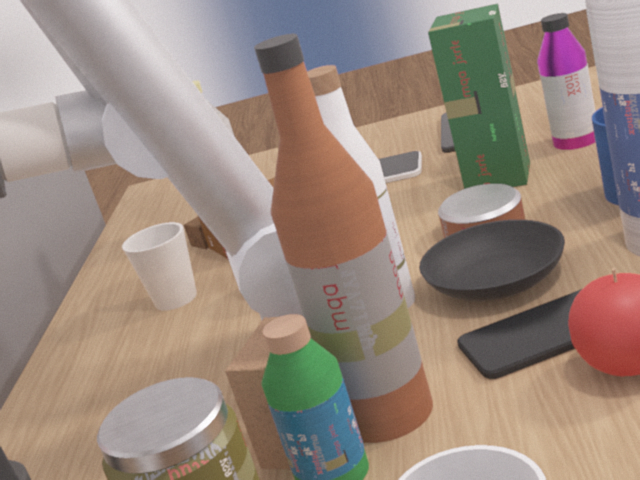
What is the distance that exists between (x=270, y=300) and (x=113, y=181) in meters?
4.023

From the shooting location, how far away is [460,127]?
1080 mm

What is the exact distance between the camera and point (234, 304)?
1.020 metres

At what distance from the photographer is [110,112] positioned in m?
0.737

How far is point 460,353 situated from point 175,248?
349 millimetres

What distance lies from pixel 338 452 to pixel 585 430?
0.563ft

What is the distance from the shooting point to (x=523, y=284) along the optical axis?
84.2 centimetres

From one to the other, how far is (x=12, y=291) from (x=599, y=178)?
68.6cm

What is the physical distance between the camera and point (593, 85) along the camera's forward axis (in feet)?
4.377

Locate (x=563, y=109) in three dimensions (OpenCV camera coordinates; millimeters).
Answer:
(279, -149, 1130)

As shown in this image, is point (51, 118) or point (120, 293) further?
point (120, 293)

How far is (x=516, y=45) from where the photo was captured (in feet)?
16.088

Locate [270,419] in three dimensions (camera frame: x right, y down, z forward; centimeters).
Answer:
(-3.6, 13.1, 71.8)

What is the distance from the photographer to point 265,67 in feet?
2.128

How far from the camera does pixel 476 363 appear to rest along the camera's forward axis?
78.3cm

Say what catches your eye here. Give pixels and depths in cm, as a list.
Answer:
- jar (175, 435): 56.8 cm
- can (480, 207): 98.5 cm

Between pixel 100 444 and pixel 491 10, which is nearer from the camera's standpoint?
pixel 100 444

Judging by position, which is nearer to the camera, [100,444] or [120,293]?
[100,444]
